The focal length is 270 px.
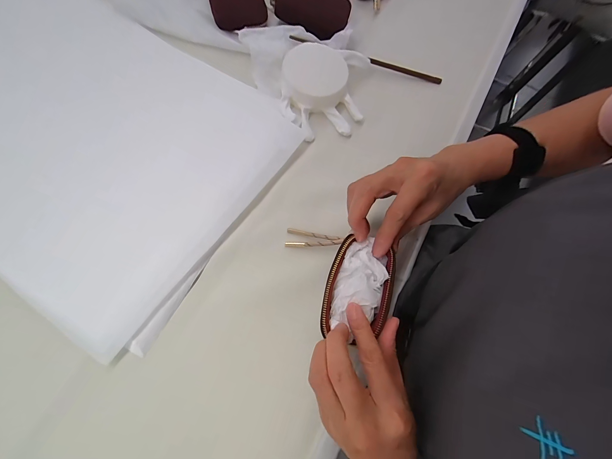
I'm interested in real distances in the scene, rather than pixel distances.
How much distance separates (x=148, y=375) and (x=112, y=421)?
0.163 feet

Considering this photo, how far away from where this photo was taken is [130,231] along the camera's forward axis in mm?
347

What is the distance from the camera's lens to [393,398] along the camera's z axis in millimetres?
196

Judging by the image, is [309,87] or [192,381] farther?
[309,87]

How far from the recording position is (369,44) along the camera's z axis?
48.5 cm

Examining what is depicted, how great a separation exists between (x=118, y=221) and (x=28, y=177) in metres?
0.121

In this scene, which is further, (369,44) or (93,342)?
(369,44)

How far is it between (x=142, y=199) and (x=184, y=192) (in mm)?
54

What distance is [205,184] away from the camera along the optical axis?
37.8 cm

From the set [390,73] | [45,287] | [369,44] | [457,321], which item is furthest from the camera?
[369,44]

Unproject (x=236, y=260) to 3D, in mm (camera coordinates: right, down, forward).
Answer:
(-84, 38, 328)

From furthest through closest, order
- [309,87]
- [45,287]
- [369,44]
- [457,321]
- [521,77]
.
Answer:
[521,77]
[369,44]
[309,87]
[45,287]
[457,321]

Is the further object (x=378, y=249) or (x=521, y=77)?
(x=521, y=77)

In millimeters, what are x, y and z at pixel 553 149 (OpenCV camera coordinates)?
(262, -85, 285)

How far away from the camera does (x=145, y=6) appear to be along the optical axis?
1.355 ft

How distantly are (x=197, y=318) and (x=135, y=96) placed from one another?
33.0 centimetres

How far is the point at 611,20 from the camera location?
86.3 cm

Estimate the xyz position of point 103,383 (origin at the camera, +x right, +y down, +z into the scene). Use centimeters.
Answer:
(-22.1, 16.8, 29.3)

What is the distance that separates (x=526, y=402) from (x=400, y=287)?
19.9 cm

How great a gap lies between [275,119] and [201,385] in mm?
351

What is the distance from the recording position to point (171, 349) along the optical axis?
0.316 meters

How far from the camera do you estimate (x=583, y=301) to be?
0.141 m

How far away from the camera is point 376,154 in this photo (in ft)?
1.281
